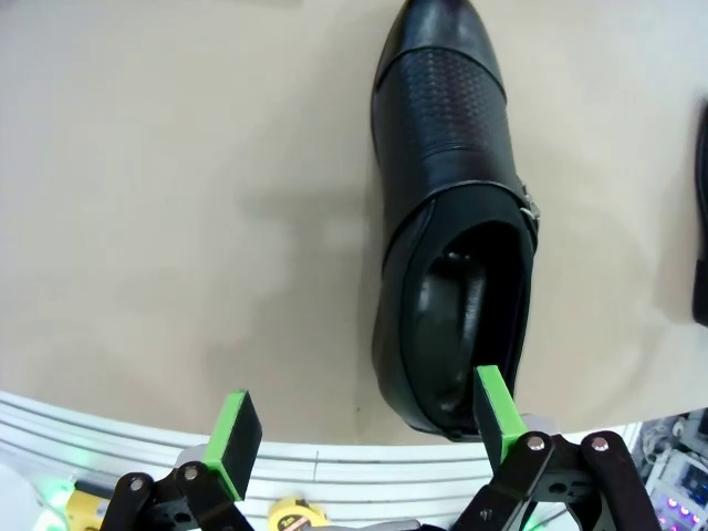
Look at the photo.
Prompt: What's the camera's distance to the surface at 343,305? Answer in inches. Round it.
Response: The surface at 343,305 lies at roughly 10 inches from the camera.

Prompt: In this picture, how far from the camera is the surface at 39,298? Answer in inches. Round it.
Response: Judging by eye, the surface at 39,298 is 8 inches from the camera.

Prompt: What's the depth of the surface at 129,437 in this frame? Answer in inches. Round it.
Response: Judging by eye, the surface at 129,437 is 15 inches from the camera.

Prompt: What's the depth of the surface at 416,344 in this frame? Answer in inches. Round it.
Response: The camera is separated from the surface at 416,344 by 7 inches.

Prompt: How far from the camera would you say the surface at 204,414 is? Answer in inches. Round it.
Response: The scene depth at the surface at 204,414 is 10 inches.

Prompt: Tell me how far into the scene the surface at 555,176 sits, measured from the camera. Answer in inches. Round it.
Response: The camera sees the surface at 555,176 at a depth of 11 inches.

Prompt: Work out how far the surface at 129,437 is from the surface at 507,25. Answer in inches. Round it.
Response: Measured in 3D, the distance from the surface at 129,437 to the surface at 507,25 is 21 inches.

